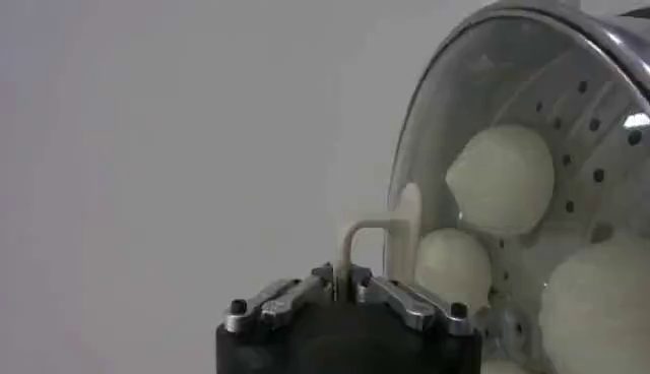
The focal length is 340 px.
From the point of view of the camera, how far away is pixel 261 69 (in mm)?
495

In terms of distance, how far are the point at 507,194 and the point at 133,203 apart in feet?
1.652

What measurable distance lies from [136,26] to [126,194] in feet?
0.801

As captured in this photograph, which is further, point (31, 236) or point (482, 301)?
point (31, 236)

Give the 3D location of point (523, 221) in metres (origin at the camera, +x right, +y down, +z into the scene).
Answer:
(0.129, 0.022, 0.214)

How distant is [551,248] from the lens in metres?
0.206

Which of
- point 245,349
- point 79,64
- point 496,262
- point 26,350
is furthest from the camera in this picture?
point 26,350

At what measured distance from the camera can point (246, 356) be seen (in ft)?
0.359

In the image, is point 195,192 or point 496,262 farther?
point 195,192

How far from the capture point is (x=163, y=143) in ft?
1.639

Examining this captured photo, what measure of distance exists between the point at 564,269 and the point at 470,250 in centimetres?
12.9

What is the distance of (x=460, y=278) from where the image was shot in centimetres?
26.9

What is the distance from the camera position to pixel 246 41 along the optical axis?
1.602 feet

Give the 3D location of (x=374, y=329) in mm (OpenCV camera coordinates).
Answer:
(19, 54, 126)

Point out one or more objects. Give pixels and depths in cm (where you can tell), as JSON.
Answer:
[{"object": "buns", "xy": [502, 179], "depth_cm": 21.1}, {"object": "lid", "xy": [488, 112]}]

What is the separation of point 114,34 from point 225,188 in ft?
0.883

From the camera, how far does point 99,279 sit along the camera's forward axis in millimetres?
522

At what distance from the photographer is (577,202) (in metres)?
0.187
